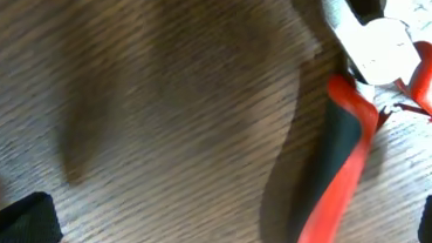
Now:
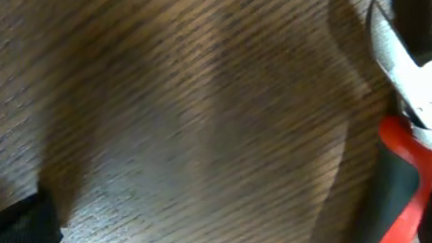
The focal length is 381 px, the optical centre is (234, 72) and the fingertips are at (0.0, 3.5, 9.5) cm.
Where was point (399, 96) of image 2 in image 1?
[346, 56]
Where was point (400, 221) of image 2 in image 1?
[343, 170]
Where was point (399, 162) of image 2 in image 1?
[344, 115]
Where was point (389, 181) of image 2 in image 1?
[334, 134]
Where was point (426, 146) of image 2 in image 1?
[368, 100]
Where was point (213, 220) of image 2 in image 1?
[172, 175]
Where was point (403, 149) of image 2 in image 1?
[347, 103]
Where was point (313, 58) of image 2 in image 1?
[269, 17]
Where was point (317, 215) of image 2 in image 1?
[270, 171]
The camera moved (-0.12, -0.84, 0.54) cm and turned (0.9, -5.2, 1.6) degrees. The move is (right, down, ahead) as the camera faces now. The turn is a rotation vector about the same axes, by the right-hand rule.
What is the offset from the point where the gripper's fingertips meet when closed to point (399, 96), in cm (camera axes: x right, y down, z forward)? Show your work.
Match in image 1: (346, 56)
Lens distortion: small
Corrected for the turn = (346, 56) rotated by (-0.9, 5.2, -1.6) degrees = (384, 58)
Parallax in y = 58 − 96 = -38 px
Pixels from centre = 58 − 72 = -14 px
Depth = (focal length × move down − pixels from centre × move ahead) ÷ parallax = (381 × (-0.84) − (-14) × 0.54) ÷ (-38) = (-320.04 − (-7.56)) ÷ (-38) = -312.48 ÷ (-38) = 8.2 cm
Right of the camera = (x − centre x) × depth ÷ focal length = (399 − 234) × 8.2 ÷ 381 = 3.6 cm
Down from the camera = (y − centre y) × depth ÷ focal length = (96 − 72) × 8.2 ÷ 381 = 0.5 cm
From the fingertips = (right, down, depth) − fingertips = (3.6, 0.5, 8.2) − (0.0, 3.5, 9.5) = (3.6, -3.0, -1.3) cm
If I closed now, would that point be between the fingertips? no
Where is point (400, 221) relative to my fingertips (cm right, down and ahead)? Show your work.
Match in image 1: (343, 170)
Lens distortion: small
Corrected for the turn = (343, 170) rotated by (-0.9, 5.2, -1.6) degrees = (385, 176)
Parallax in y = 176 − 221 = -45 px
Pixels from centre = 176 − 72 = 104 px
Depth = (focal length × move down − pixels from centre × move ahead) ÷ parallax = (381 × (-0.84) − 104 × 0.54) ÷ (-45) = (-320.04 − 56.16) ÷ (-45) = -376.2 ÷ (-45) = 8.4 cm
Right of the camera = (x − centre x) × depth ÷ focal length = (400 − 234) × 8.4 ÷ 381 = 3.7 cm
Down from the camera = (y − centre y) × depth ÷ focal length = (221 − 72) × 8.4 ÷ 381 = 3.3 cm
From the fingertips = (right, down, depth) − fingertips = (3.7, 3.3, 8.4) − (0.0, 3.5, 9.5) = (3.7, -0.2, -1.1) cm
If I closed now, would that point be between the fingertips? maybe
